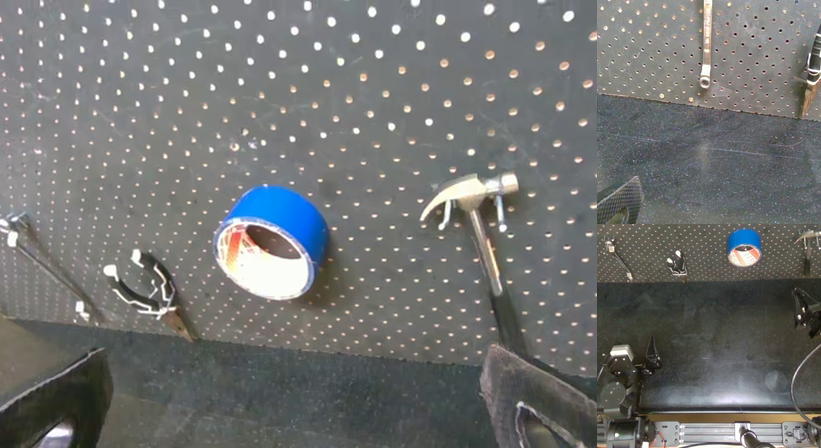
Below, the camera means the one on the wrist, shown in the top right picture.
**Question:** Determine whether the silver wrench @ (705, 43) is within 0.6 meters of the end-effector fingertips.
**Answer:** Yep.

